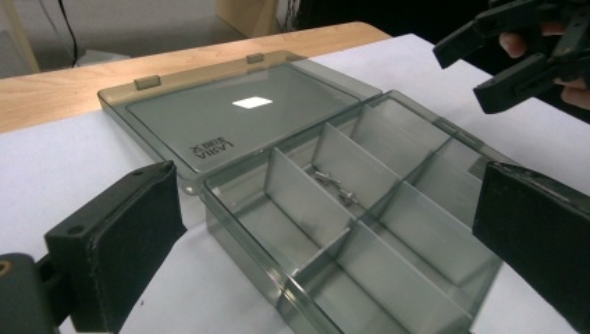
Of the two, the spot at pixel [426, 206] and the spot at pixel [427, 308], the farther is the spot at pixel [426, 206].
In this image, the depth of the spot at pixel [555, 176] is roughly 30.1 cm.
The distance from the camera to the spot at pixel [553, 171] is 30.6 cm.
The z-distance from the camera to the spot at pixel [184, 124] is 23.6 cm.
